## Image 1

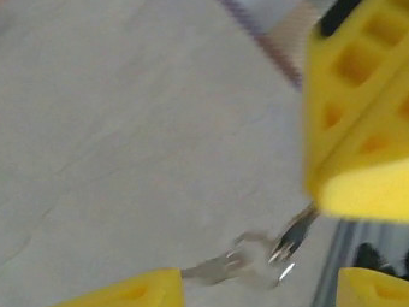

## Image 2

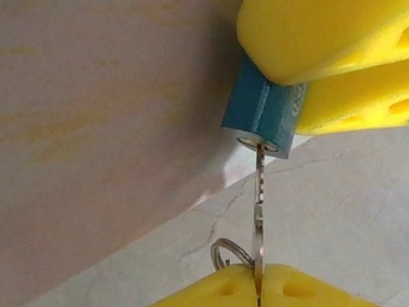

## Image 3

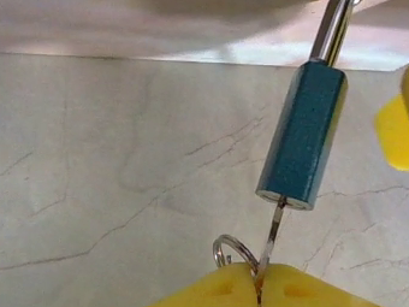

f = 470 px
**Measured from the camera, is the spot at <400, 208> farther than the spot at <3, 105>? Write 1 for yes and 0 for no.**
1

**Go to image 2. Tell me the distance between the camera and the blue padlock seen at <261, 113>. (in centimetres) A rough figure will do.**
9 centimeters

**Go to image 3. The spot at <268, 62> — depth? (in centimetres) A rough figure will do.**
15 centimeters

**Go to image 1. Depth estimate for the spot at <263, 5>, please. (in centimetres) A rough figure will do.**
72 centimeters

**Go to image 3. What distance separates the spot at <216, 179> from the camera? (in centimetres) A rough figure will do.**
13 centimeters

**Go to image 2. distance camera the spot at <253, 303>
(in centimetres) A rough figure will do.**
8 centimeters

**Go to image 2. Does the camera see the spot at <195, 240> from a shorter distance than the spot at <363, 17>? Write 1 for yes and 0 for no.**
0

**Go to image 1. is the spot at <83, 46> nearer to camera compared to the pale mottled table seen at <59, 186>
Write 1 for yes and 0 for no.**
0

